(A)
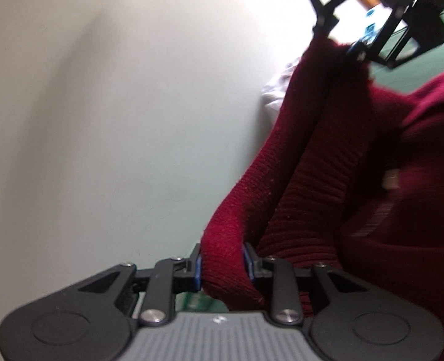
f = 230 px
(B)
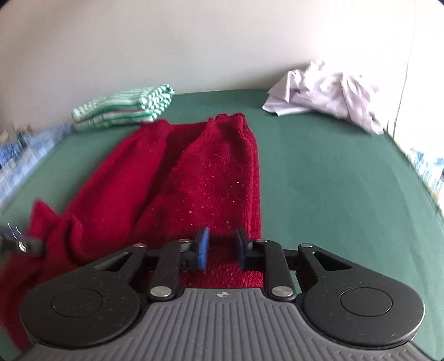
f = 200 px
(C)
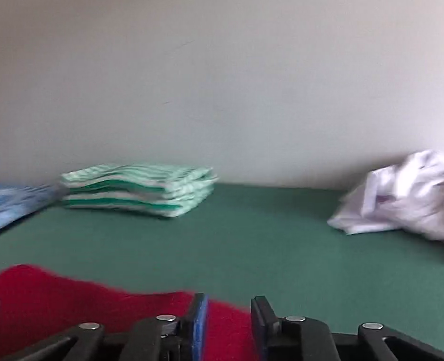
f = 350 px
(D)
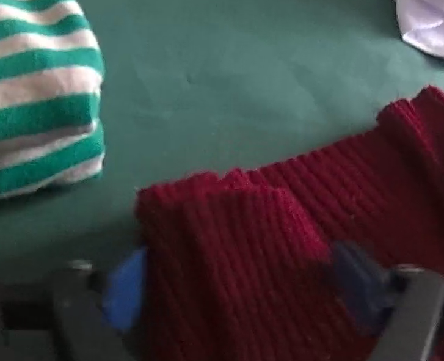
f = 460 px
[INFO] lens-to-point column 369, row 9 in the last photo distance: 309 millimeters.
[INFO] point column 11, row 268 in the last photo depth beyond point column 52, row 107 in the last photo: 21 millimeters.
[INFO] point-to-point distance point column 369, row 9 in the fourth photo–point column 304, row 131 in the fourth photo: 150 millimeters.
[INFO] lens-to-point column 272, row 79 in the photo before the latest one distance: 625 millimeters.
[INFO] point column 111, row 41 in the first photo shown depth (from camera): 487 millimeters.
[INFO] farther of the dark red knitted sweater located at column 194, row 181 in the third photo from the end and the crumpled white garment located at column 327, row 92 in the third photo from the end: The crumpled white garment.
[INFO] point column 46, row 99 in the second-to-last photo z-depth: 805 millimeters.
